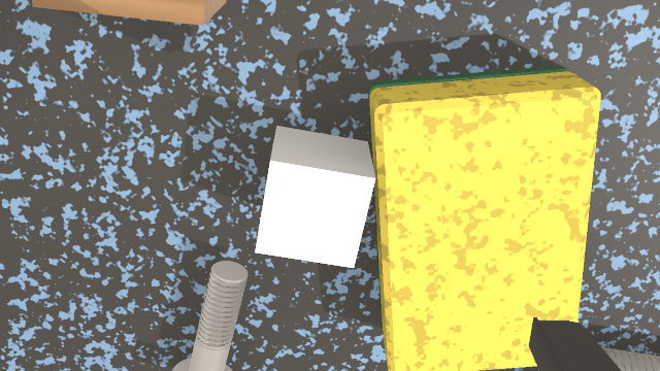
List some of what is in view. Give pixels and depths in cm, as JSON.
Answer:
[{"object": "bolt", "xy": [218, 318], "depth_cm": 19.4}, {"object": "sponge", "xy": [480, 211], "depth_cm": 16.9}, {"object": "cube", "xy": [316, 197], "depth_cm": 16.4}]

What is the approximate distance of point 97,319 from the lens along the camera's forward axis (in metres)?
0.21

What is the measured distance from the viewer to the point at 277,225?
0.17 metres

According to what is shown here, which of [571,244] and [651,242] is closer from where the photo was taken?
[571,244]

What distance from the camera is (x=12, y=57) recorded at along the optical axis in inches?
6.90

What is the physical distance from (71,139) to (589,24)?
15.5 cm

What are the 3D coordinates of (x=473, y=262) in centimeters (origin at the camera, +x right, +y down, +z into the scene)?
(4.1, 2.2, 17.6)

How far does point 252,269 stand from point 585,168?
108 millimetres

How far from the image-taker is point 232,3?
0.17m

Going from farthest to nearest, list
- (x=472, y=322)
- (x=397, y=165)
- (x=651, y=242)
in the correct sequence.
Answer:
1. (x=651, y=242)
2. (x=472, y=322)
3. (x=397, y=165)

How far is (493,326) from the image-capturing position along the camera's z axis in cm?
18.5

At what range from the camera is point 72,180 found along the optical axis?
0.628 feet

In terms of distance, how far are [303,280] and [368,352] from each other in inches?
1.51

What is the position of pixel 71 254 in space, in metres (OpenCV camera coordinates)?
(-0.085, 0.023, 0.202)

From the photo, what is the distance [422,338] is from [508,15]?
9.8 cm

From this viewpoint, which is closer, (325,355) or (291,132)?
(291,132)

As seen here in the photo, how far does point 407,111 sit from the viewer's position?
157 mm

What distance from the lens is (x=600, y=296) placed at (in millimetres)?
213
